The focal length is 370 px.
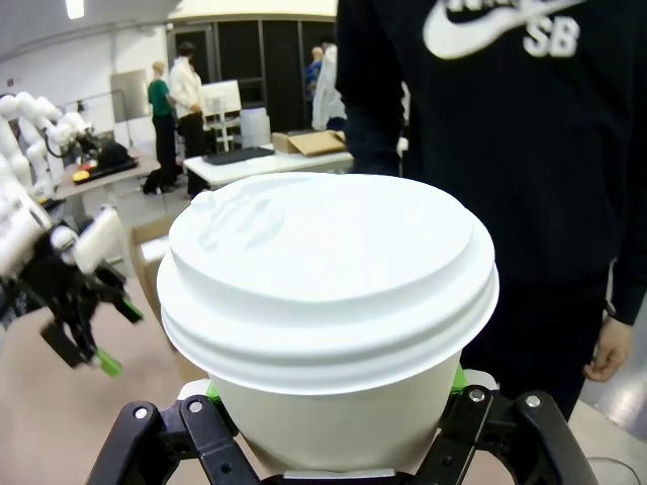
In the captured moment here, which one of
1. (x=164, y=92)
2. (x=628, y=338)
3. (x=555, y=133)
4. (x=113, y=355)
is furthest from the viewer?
(x=164, y=92)

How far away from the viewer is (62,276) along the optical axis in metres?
0.322

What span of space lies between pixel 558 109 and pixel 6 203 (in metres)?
0.552

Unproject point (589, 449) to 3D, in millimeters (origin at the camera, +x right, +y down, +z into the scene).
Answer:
(1071, 794, 1041)

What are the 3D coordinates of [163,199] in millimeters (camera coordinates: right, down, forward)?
(-1892, -614, 4058)

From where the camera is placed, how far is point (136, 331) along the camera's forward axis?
0.579 meters

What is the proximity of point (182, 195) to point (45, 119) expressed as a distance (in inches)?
100.58

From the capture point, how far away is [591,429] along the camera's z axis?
1.121 m

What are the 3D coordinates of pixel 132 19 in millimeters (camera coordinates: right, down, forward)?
(-3069, -3737, 4534)

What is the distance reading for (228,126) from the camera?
5159 mm

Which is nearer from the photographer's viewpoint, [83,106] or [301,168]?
[301,168]

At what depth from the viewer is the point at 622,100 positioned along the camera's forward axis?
23.4 centimetres

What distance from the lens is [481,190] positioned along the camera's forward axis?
359 mm

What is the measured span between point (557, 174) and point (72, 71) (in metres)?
6.546

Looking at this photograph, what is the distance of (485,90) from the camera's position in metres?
0.306

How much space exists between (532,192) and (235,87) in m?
5.258

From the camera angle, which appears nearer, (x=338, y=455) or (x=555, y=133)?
(x=338, y=455)

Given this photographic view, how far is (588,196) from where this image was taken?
0.293 m

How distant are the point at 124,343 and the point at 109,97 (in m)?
6.010

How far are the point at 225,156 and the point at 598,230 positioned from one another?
5.762 ft

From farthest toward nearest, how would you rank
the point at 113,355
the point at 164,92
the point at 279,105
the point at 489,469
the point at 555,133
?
the point at 279,105
the point at 164,92
the point at 113,355
the point at 489,469
the point at 555,133

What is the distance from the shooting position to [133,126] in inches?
209.35

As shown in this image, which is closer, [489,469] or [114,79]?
[489,469]
